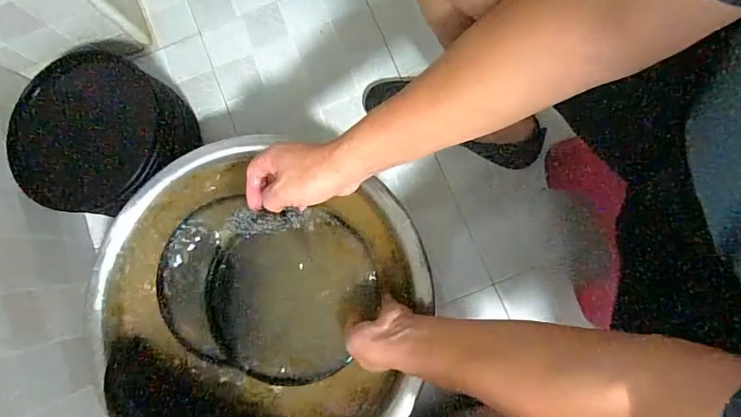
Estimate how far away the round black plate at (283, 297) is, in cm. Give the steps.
Edges: (293, 212), (293, 386)
Real size ~ 23.3 cm
Size in the image = 386 - 212 = 174 px
Focal length ~ 460 px
Depth = focal length * real size / size in the image = 460 * 23.3 / 174 = 61.6 cm
